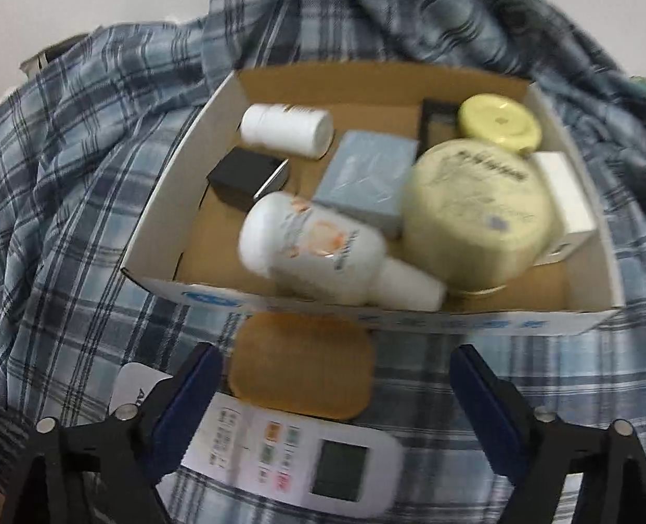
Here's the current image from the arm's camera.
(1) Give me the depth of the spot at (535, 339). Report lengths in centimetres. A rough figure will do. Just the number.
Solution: 13
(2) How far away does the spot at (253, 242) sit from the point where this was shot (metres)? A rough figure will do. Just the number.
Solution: 0.13
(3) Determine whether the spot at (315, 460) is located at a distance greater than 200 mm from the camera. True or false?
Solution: False
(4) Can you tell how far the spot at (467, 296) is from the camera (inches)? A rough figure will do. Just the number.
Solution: 6
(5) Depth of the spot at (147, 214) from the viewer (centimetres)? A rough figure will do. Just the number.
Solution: 15
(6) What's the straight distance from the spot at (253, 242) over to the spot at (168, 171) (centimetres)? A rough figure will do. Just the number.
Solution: 8
